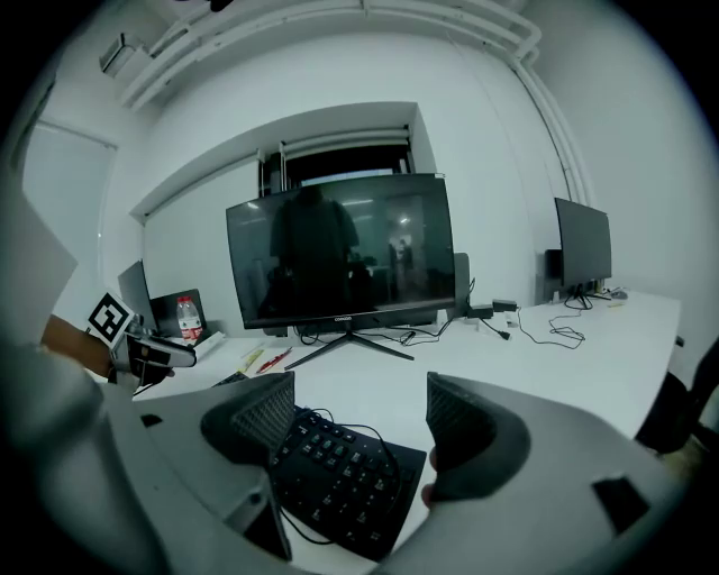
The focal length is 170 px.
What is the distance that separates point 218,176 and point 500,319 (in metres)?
1.513

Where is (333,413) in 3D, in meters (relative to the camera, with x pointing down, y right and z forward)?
(0.210, -0.045, 0.247)

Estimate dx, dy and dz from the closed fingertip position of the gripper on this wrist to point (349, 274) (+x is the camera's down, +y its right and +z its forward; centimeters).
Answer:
(-9.0, -1.7, 30.6)

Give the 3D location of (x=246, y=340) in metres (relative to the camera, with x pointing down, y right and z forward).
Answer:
(0.210, -0.463, 0.603)

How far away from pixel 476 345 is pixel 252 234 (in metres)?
0.669

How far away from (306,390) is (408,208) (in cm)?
47.3

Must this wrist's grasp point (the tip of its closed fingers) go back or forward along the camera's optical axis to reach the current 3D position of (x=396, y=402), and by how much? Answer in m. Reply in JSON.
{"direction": "forward", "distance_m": 0.151}

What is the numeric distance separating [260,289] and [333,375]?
0.294m

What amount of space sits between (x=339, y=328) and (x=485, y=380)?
45.8 centimetres

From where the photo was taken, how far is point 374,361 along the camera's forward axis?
0.401m

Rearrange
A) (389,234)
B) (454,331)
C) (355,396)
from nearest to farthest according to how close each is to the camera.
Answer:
1. (355,396)
2. (389,234)
3. (454,331)

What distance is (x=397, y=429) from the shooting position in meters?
0.203

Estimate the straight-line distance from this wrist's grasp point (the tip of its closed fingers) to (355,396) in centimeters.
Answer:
23.0

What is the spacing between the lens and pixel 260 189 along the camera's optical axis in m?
0.751

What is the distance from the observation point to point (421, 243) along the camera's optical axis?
39.8 cm

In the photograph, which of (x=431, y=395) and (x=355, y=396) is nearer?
(x=431, y=395)

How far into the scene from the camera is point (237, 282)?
41.9cm

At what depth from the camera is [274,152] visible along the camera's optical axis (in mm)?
755

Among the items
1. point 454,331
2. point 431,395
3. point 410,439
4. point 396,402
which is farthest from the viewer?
point 454,331

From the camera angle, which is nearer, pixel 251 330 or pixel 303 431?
pixel 303 431

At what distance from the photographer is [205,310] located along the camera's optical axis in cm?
79.9

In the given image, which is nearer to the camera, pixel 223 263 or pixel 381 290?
pixel 381 290

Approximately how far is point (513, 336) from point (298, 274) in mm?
626

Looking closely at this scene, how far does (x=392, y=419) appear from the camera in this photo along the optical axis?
223mm

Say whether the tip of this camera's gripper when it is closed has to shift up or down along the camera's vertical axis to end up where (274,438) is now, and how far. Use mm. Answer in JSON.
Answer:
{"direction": "down", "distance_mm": 20}

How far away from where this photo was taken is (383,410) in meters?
0.245

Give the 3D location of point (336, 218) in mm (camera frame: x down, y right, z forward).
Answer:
(-173, -57, 390)
